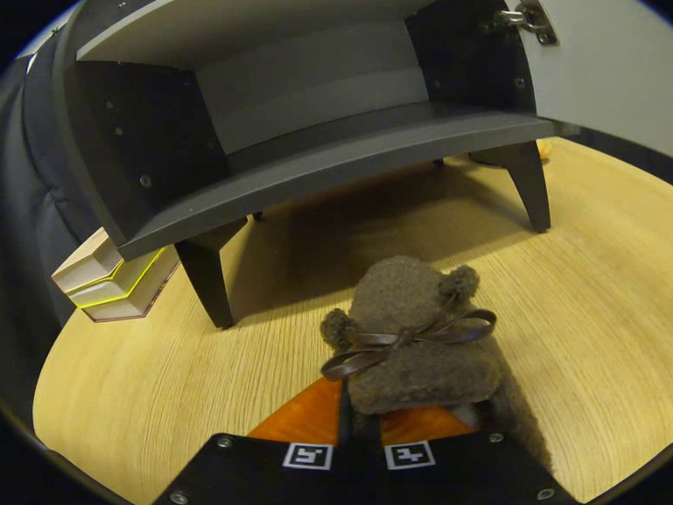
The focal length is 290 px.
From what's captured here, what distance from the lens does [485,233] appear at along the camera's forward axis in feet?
0.827

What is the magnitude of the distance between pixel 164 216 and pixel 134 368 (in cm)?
20.4

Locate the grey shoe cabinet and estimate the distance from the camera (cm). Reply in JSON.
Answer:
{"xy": [314, 161], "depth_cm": 17.2}

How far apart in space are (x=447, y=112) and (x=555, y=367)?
0.844 feet

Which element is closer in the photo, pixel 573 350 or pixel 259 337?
pixel 573 350

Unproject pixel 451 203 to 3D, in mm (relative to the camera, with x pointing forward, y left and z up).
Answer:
(312, -133, 66)

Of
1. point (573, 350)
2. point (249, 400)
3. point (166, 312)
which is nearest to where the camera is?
point (573, 350)

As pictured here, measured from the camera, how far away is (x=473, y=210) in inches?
11.36

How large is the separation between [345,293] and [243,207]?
0.125m

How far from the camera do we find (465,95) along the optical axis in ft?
0.888

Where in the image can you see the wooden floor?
(620, 319)

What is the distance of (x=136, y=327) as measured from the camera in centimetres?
29.1

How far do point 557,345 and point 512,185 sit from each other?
254mm

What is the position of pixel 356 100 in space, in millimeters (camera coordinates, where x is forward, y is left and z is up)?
(368, -26, 258)

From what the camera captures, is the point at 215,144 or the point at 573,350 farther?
the point at 215,144

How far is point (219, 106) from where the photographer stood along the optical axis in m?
0.349

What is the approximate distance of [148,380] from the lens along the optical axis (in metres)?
0.213

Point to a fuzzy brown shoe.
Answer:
(414, 335)

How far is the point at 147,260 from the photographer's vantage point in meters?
0.330

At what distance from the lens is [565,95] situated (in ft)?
0.376
